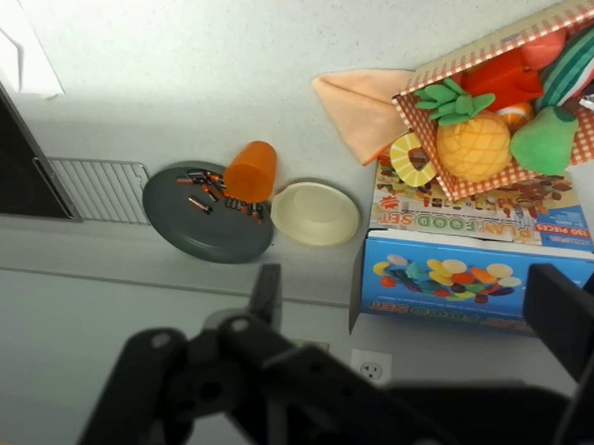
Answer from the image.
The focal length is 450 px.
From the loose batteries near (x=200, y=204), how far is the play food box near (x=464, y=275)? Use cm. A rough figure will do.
approx 49 centimetres
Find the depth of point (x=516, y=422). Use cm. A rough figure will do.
8 centimetres, roughly.
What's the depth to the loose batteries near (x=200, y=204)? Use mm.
856 millimetres.
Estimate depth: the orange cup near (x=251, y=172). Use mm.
Looks like 689 millimetres.
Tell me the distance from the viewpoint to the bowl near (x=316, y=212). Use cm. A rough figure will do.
Approximately 83 centimetres.
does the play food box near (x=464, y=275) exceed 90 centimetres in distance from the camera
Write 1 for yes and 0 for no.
0
